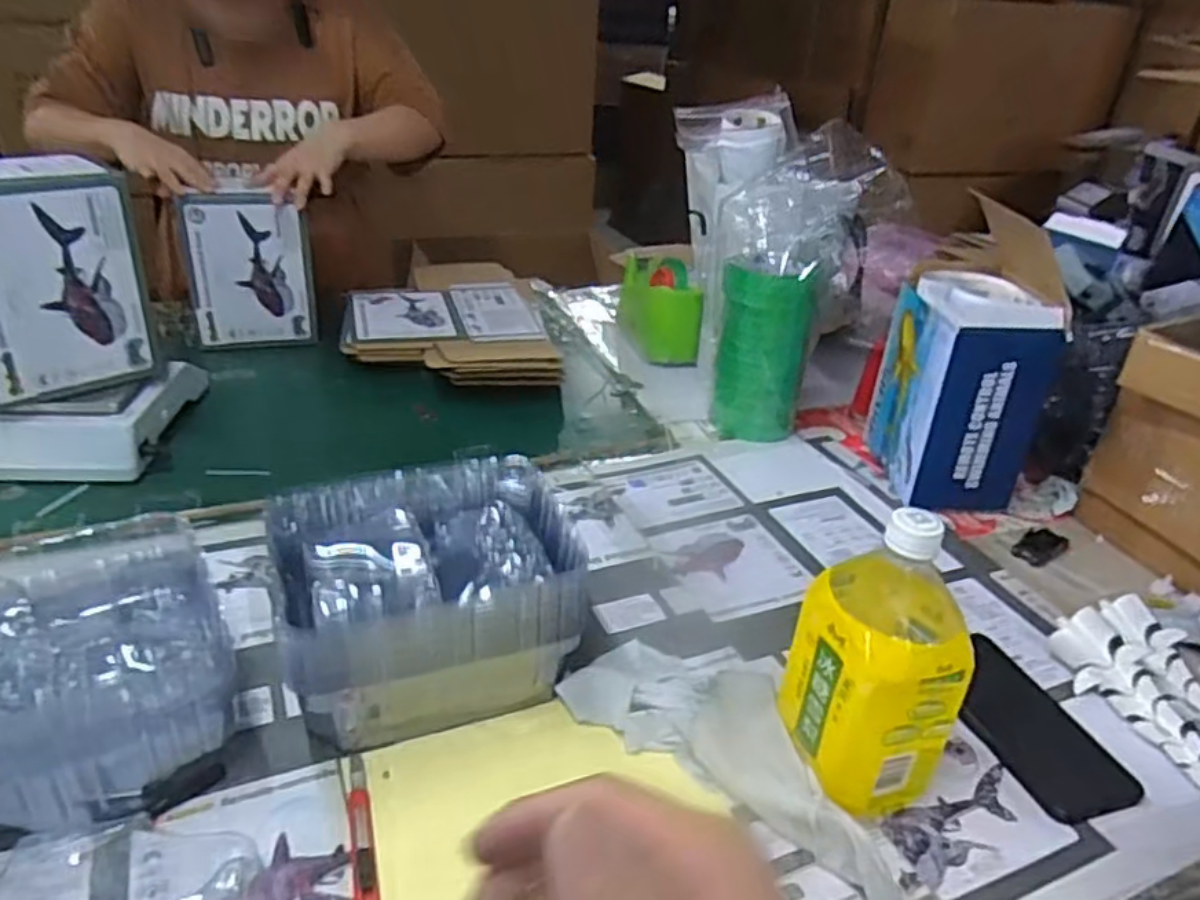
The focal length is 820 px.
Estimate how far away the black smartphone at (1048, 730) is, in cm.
60.6
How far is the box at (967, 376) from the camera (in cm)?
87.8
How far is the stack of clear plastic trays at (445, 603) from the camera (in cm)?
60.5
